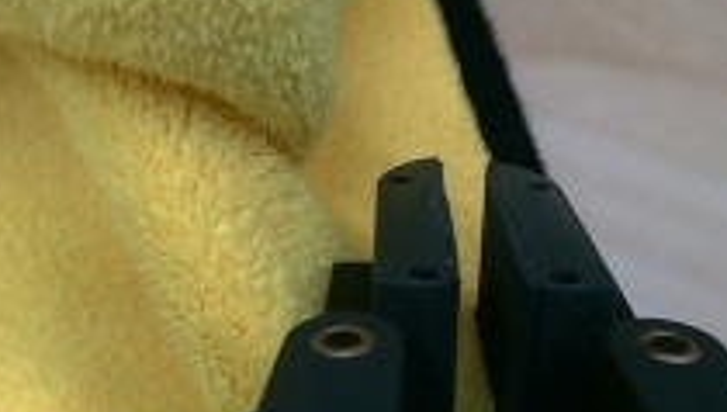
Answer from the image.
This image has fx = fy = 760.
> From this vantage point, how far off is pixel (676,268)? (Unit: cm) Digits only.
12.2
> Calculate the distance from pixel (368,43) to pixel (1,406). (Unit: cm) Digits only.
7.3
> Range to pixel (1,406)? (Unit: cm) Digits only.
8.9
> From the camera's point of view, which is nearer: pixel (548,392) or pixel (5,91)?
pixel (548,392)
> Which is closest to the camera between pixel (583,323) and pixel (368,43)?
pixel (583,323)
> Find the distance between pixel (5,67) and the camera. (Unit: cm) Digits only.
11.3
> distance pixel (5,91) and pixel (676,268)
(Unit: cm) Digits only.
10.7
